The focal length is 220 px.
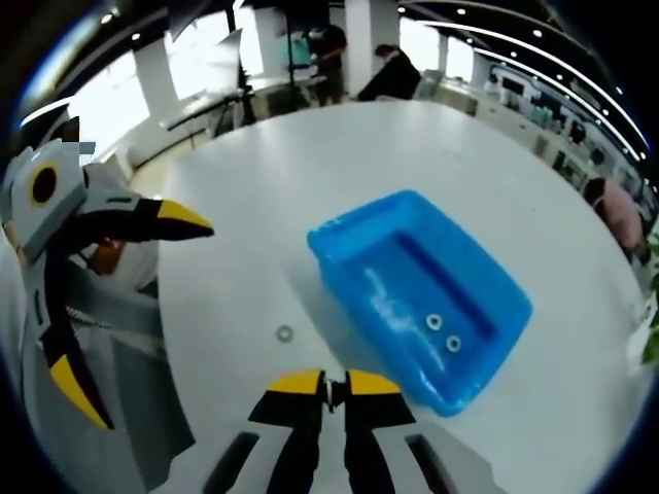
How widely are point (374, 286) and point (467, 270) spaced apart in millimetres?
92

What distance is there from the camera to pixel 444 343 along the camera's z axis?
0.534 feet

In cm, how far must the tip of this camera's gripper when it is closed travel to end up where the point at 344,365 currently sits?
4.1

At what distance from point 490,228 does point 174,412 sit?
43.8 centimetres

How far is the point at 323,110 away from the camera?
57.5cm

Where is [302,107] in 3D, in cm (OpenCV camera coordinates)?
(-29.9, -160.5, 179.2)

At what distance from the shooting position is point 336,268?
0.503ft

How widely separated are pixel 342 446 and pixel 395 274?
0.162m

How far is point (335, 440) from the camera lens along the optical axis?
124 millimetres

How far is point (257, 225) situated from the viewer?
0.259 metres

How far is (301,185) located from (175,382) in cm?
29.8

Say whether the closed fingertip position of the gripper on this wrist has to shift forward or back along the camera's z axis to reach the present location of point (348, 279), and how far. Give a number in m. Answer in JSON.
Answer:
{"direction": "forward", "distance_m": 0.022}

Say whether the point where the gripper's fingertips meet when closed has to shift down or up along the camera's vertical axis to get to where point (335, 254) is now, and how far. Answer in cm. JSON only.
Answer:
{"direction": "up", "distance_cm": 7.1}

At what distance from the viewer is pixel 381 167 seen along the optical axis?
0.333 m

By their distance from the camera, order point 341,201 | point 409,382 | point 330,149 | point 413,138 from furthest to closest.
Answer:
1. point 413,138
2. point 330,149
3. point 341,201
4. point 409,382

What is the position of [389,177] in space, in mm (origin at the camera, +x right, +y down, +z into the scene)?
(91, -136, 313)

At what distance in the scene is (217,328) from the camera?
181 mm

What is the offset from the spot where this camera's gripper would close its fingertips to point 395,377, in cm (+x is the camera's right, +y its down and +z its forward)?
(4.6, 2.6, 2.4)

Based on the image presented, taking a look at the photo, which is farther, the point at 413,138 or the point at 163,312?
the point at 413,138

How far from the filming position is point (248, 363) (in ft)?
0.532

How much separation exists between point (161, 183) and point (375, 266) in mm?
2785

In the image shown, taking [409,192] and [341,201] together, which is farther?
[341,201]

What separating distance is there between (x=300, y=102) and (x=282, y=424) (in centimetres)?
239.2

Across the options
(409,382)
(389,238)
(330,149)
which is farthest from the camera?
(330,149)

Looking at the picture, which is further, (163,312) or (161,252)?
(161,252)

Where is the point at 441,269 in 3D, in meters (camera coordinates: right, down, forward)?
(0.112, 0.005, 0.203)

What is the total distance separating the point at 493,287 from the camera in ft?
0.502
